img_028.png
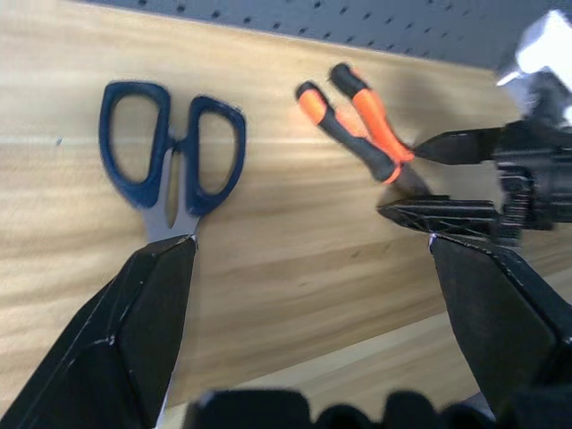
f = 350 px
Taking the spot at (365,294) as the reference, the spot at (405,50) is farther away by nine centimetres.
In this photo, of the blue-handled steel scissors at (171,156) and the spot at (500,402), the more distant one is the blue-handled steel scissors at (171,156).
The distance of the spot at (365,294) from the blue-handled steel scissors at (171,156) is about fifteen centimetres.
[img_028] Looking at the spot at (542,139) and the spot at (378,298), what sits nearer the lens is the spot at (542,139).
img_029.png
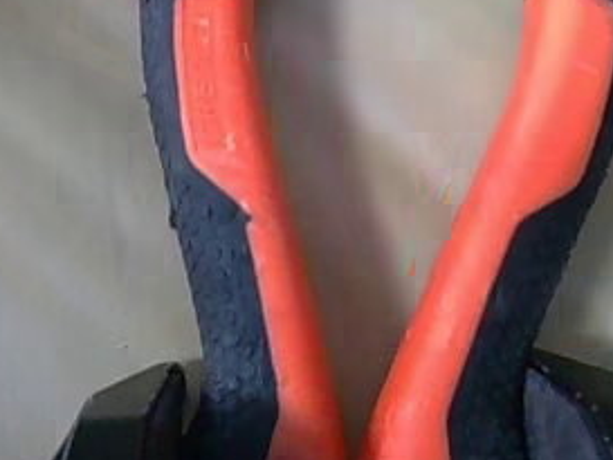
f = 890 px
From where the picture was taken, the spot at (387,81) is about twelve centimetres away.
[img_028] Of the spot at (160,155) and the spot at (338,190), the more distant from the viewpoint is the spot at (338,190).
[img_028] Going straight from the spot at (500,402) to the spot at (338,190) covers eighteen centimetres.
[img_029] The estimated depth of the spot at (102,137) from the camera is twelve centimetres.
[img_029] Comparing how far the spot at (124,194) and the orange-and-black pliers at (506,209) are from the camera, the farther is the spot at (124,194).
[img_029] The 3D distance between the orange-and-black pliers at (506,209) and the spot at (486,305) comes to one centimetre.
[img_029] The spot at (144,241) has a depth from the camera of eleven centimetres.
